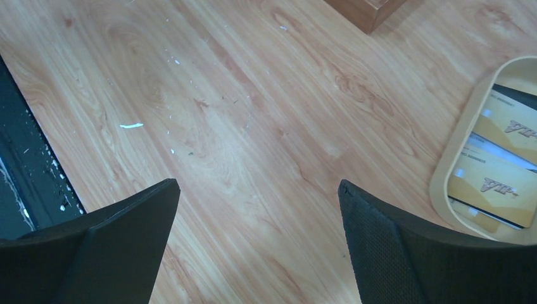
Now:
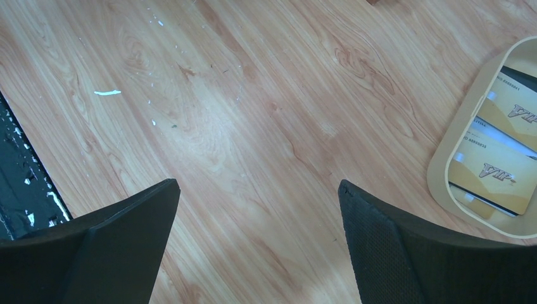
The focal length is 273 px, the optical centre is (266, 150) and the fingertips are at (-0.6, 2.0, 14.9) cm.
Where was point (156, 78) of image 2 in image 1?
[174, 110]
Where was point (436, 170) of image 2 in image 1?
[437, 185]
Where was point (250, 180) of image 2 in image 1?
[261, 201]
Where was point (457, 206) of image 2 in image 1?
[457, 219]
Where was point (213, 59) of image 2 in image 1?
[224, 91]
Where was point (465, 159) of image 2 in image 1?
[466, 174]
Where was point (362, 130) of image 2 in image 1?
[364, 150]
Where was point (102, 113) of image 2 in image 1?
[127, 144]
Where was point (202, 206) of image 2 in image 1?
[218, 227]
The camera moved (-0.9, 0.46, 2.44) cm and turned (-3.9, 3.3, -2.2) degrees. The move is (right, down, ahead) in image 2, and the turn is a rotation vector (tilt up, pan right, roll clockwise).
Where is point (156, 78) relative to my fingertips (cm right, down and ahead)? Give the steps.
Match in image 1: (174, 110)
Lens distortion: small
With the camera's turn undone = (174, 110) rotated by (3.9, -3.3, 2.2) degrees = (157, 86)
Disparity in y = 86 - 78 = 8 px, too small to triangulate
Estimated depth ≈ 32.4 cm
Right of the camera = (x - centre x) * depth / focal length = (156 - 266) * 32.4 / 273 = -13.1 cm
Down from the camera = (y - centre y) * depth / focal length = (78 - 150) * 32.4 / 273 = -8.5 cm
Offset = (right, down, depth) - fingertips = (-13.1, -8.5, 32.4) - (-0.6, 2.0, 14.9) = (-12.5, -10.5, 17.5) cm
Is that point where the fingertips would close? no
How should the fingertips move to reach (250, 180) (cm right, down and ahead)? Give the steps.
Match in image 1: (261, 201)
Lens distortion: small
With the camera's turn undone = (261, 201) rotated by (3.9, -3.3, 2.2) degrees = (244, 182)
Disparity in x = 244 - 250 = -6 px, too small to triangulate
Estimated depth ≈ 30.0 cm
Right of the camera = (x - centre x) * depth / focal length = (250 - 266) * 30.0 / 273 = -1.8 cm
Down from the camera = (y - centre y) * depth / focal length = (180 - 150) * 30.0 / 273 = 3.3 cm
Offset = (right, down, depth) - fingertips = (-1.8, 3.3, 30.0) - (-0.6, 2.0, 14.9) = (-1.2, 1.3, 15.1) cm
Is that point where the fingertips would close? no
